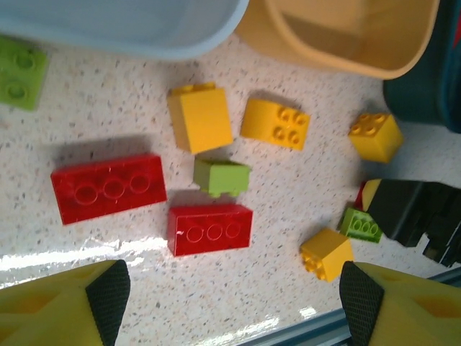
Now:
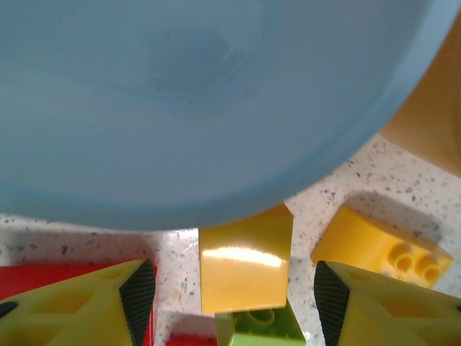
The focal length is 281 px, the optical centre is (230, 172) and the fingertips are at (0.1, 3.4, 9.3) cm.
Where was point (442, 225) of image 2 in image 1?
[302, 105]
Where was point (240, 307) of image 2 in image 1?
[210, 145]
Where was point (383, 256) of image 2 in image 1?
[275, 116]
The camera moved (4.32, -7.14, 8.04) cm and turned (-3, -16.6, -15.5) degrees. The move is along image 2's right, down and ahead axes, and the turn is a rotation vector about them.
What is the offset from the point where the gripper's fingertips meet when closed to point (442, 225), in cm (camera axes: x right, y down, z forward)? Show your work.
Same point in image 1: (302, 105)
Lens distortion: small
Corrected for the turn = (302, 105) rotated by (3, 16.6, 15.5) degrees = (420, 116)
Shift in y = 116 - 225 = -109 px
Pixels from centre = 116 - 172 = -56 px
Depth = (focal length * move down - pixels from centre * move ahead) / shift = (281 * (-7.14) - (-56) * 8.04) / (-109) = (-2006.34 - (-450.24)) / (-109) = -1556.1 / (-109) = 14.3 cm
Right of the camera = (x - centre x) * depth / focal length = (442 - 230) * 14.3 / 281 = 10.8 cm
Down from the camera = (y - centre y) * depth / focal length = (225 - 172) * 14.3 / 281 = 2.7 cm
Offset = (right, down, depth) - fingertips = (10.8, 2.7, 14.3) - (0.1, 3.4, 9.3) = (10.7, -0.7, 5.0) cm
Between the fingers? no
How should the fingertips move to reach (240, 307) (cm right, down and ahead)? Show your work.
Same point in image 1: (210, 145)
Lens distortion: small
Corrected for the turn = (210, 145) rotated by (3, 16.6, 15.5) degrees = (302, 136)
Shift in y = 136 - 307 = -171 px
Pixels from centre = 136 - 172 = -36 px
Depth = (focal length * move down - pixels from centre * move ahead) / shift = (281 * (-7.14) - (-36) * 8.04) / (-171) = (-2006.34 - (-289.44)) / (-171) = -1716.9 / (-171) = 10.0 cm
Right of the camera = (x - centre x) * depth / focal length = (240 - 230) * 10.0 / 281 = 0.4 cm
Down from the camera = (y - centre y) * depth / focal length = (307 - 172) * 10.0 / 281 = 4.8 cm
Offset = (right, down, depth) - fingertips = (0.4, 4.8, 10.0) - (0.1, 3.4, 9.3) = (0.3, 1.4, 0.7) cm
Between the fingers? maybe
